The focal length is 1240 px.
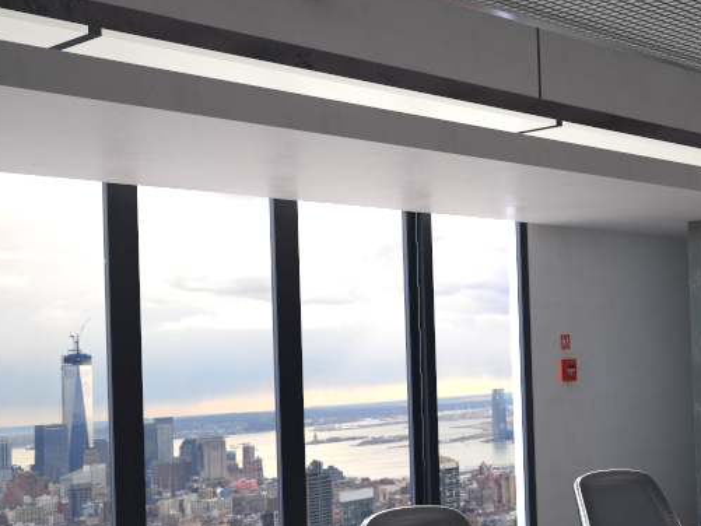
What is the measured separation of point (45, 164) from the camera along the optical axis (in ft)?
19.8

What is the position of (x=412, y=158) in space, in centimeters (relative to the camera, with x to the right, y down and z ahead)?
(30, -50, 603)

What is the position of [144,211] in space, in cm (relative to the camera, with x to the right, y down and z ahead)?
(-113, -28, 705)

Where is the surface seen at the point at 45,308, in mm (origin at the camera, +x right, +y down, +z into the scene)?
(-1560, 240, 6595)

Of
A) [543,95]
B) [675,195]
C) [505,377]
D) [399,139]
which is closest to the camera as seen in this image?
[399,139]

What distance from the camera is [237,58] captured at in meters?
3.69

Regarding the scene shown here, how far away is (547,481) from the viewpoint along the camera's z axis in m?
9.17

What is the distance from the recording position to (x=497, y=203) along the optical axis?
25.8ft

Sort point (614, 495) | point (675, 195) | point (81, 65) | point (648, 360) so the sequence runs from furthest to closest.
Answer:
point (648, 360), point (675, 195), point (81, 65), point (614, 495)

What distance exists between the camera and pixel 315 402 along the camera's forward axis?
7.79 meters

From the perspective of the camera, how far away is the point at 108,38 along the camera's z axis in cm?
341

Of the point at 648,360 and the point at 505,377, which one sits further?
the point at 648,360

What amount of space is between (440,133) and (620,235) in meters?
4.58

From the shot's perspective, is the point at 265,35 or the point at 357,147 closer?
the point at 265,35

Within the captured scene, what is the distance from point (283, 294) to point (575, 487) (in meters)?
3.85

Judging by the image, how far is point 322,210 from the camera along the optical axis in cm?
796

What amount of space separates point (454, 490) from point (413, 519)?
5.26 meters

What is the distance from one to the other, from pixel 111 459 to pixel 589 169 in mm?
3009

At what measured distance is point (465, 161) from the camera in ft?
20.2

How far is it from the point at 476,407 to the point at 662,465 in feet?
7.93

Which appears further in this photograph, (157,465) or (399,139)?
(157,465)

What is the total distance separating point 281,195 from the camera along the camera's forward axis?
7.26 meters

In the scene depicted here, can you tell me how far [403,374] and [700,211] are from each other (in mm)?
2385
